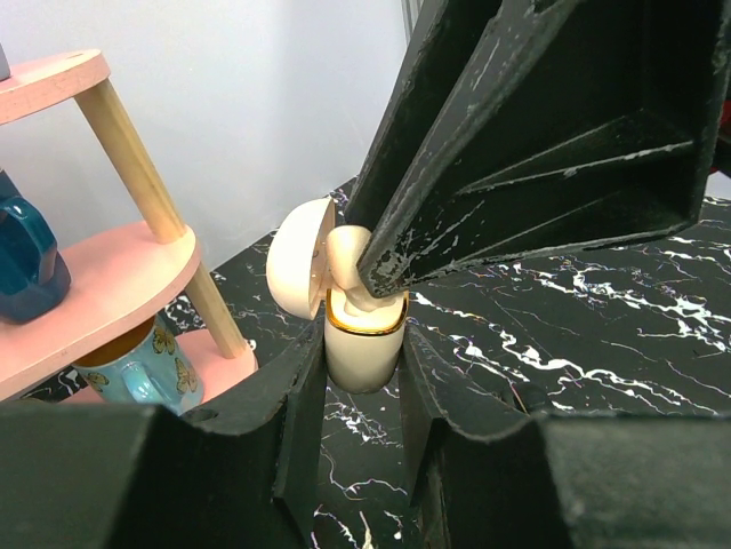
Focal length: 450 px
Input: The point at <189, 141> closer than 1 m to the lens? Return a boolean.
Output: True
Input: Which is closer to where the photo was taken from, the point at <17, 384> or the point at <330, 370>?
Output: The point at <330, 370>, I think.
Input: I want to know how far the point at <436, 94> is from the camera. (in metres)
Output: Depth: 0.114 m.
